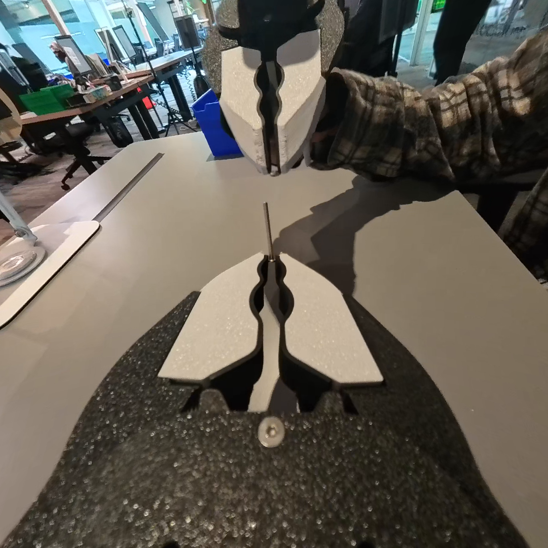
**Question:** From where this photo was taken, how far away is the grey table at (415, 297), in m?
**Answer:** Its depth is about 0.218m.

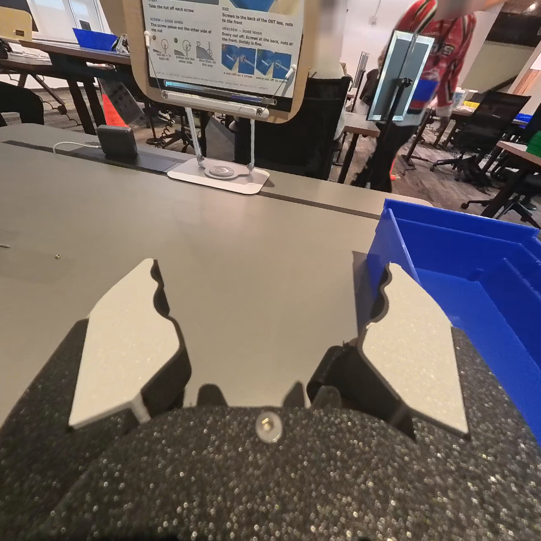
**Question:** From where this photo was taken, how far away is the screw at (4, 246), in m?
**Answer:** Its depth is about 0.309m.

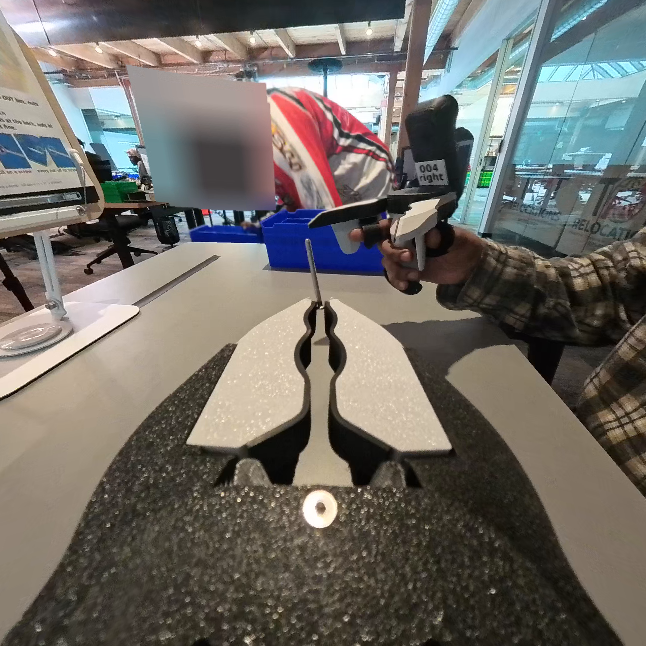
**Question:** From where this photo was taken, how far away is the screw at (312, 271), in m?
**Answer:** Its depth is about 0.163m.

